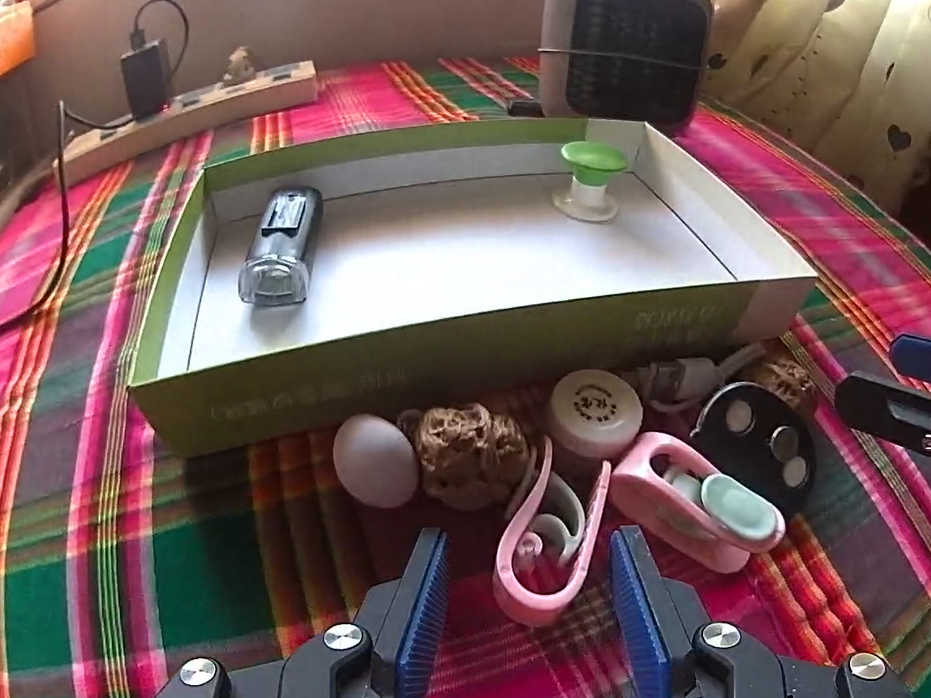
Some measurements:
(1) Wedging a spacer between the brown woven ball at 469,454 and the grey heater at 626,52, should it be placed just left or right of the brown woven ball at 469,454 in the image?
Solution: right
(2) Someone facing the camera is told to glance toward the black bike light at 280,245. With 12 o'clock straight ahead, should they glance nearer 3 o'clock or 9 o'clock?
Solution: 3 o'clock
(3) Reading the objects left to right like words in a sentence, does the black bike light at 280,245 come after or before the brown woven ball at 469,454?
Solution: before
